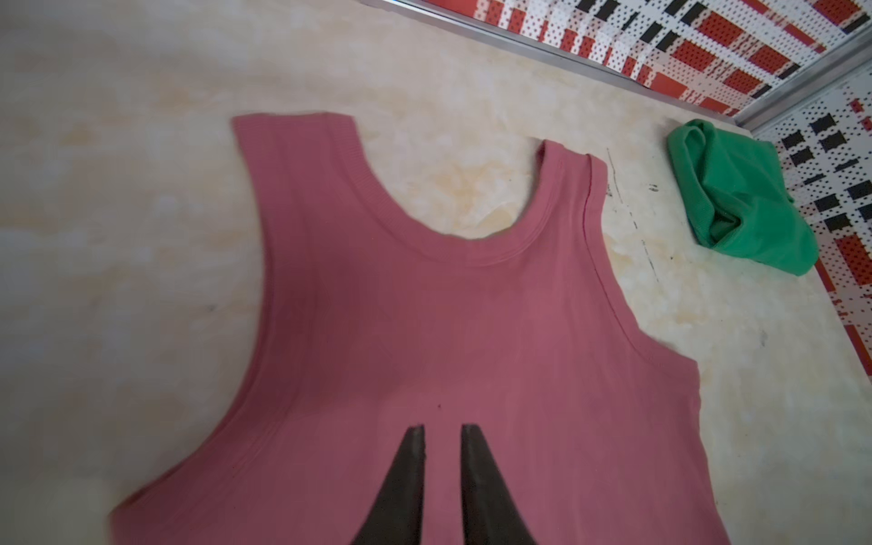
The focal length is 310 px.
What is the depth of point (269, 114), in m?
0.21
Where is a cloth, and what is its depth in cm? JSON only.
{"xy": [419, 326], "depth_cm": 19.9}
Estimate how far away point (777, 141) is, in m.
0.52
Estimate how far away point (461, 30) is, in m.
0.32
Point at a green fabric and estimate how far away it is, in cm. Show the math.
Pixel: (746, 220)
Endpoints: (702, 120), (768, 264)
Span in the image = sqrt((768 - 702)**2 + (264 - 120)**2) = 158 px
Physical span ~ 17.3 cm
Depth = focal length * physical span / span in the image = 310 * 17.3 / 158 = 33.9 cm
